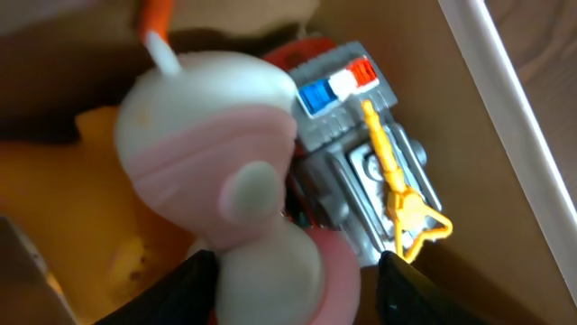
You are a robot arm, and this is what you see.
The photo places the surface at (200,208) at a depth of 79 mm.
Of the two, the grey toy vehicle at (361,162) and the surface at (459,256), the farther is the surface at (459,256).
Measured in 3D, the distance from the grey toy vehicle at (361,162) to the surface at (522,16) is 209 mm.
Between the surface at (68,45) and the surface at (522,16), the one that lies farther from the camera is the surface at (522,16).
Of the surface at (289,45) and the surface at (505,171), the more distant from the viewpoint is the surface at (289,45).
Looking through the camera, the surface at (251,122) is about 81 mm away.
